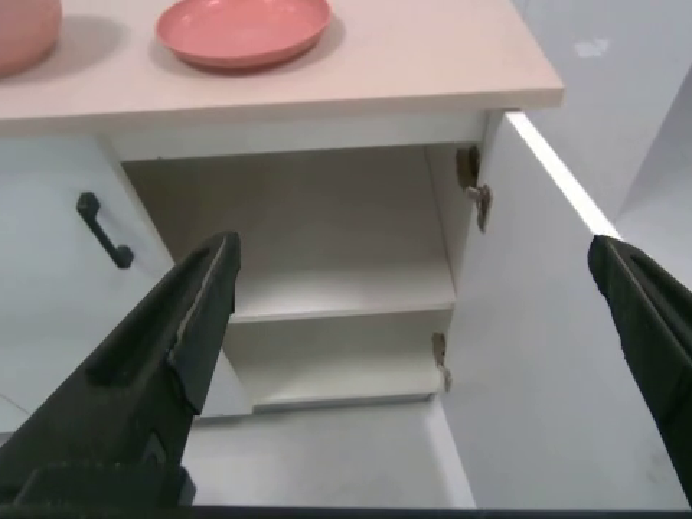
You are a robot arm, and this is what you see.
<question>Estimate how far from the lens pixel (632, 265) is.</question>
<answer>Close to 10.5 cm.</answer>
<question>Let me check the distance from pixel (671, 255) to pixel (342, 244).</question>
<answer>~100.2 cm</answer>
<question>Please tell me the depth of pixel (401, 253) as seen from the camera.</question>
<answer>77.8 cm from the camera.</answer>
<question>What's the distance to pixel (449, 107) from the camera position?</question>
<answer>Approximately 43.9 cm.</answer>
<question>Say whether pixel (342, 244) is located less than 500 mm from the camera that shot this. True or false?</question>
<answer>false</answer>
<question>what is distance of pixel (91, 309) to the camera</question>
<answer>Approximately 70.2 cm.</answer>
